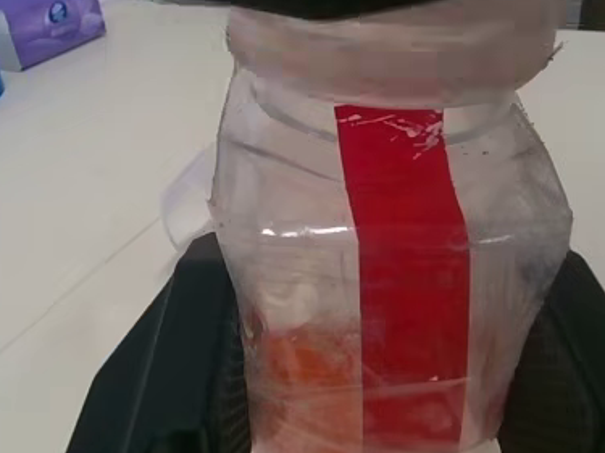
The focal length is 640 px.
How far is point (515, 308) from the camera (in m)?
0.06
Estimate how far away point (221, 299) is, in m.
0.07
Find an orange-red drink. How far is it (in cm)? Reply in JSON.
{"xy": [308, 392], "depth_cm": 6.8}
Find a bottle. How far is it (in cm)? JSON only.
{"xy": [389, 326], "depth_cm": 6.2}
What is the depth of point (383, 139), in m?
0.06
